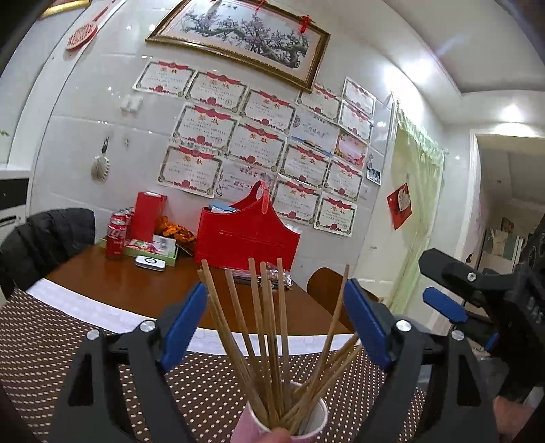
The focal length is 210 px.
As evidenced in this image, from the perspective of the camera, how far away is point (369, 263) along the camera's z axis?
150.5 centimetres

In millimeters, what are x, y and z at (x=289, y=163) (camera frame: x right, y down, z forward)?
(78, -327, 1028)

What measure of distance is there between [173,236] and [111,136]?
58.6 cm

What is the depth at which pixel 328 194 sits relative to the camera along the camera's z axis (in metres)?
1.143

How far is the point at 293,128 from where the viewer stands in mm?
1000

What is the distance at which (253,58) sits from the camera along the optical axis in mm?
829

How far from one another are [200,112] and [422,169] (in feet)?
5.767

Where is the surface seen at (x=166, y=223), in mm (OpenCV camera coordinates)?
(-453, -17, 801)

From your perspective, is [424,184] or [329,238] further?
[424,184]

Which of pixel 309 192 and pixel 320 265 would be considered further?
pixel 320 265

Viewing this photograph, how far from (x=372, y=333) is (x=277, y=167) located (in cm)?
99.5

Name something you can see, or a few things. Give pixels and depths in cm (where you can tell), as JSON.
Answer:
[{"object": "certificate-covered wall", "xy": [238, 136], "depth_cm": 91.3}, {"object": "red bag", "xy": [245, 234], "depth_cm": 80.2}, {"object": "cup", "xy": [246, 425]}, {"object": "wooden table", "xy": [102, 272], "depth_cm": 40.7}, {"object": "dotted brown mat", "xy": [211, 388], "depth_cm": 23.7}]

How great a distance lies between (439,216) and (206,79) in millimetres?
2257

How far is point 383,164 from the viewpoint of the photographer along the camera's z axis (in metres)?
1.264

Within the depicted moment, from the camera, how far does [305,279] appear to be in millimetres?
1195

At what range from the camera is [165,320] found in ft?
0.260

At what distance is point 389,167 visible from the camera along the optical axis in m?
1.293

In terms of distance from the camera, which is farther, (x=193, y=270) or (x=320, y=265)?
(x=320, y=265)
